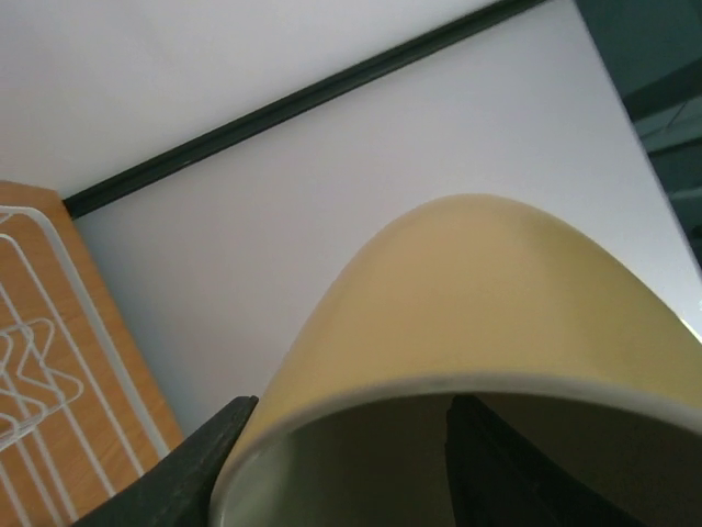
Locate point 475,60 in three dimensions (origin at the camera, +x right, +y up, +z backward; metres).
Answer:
(0.224, 0.356, -0.745)

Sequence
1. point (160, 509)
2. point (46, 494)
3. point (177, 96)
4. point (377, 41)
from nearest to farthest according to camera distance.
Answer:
point (160, 509) < point (46, 494) < point (177, 96) < point (377, 41)

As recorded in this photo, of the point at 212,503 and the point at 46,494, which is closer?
the point at 212,503

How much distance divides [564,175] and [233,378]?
69.4 centimetres

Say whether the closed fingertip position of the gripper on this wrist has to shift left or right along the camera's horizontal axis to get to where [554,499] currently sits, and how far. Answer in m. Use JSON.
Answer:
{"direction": "right", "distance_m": 0.025}

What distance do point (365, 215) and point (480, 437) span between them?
0.70 meters

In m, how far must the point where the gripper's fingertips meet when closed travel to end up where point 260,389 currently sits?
0.70

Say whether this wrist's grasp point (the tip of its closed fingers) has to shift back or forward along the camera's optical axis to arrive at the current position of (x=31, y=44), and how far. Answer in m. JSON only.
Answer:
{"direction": "forward", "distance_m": 0.265}

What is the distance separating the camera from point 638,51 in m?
2.04

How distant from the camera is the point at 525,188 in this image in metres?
0.77

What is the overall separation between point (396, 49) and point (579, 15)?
335mm

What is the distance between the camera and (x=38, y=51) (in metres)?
0.37

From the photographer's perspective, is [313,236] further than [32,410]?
Yes

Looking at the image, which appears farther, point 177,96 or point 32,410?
point 177,96

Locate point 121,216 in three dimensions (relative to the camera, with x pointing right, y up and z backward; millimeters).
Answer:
(-391, 83, -738)

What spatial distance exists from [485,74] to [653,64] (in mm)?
1837

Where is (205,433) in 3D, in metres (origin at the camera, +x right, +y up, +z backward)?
(-0.024, -0.028, -0.072)

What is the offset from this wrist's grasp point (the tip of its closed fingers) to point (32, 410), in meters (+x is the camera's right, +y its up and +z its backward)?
(-0.329, -0.116, -0.346)

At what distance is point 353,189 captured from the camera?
0.76 meters

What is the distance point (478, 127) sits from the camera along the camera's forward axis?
75.7 cm

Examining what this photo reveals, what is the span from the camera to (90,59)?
0.41 meters

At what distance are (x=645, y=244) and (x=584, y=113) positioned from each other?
26.5 centimetres

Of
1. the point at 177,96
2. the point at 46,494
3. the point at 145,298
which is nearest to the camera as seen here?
the point at 46,494

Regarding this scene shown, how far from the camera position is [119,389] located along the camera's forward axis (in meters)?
0.59

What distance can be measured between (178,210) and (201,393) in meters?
0.32

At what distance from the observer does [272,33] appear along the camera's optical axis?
0.51 m

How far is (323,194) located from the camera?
2.477 ft
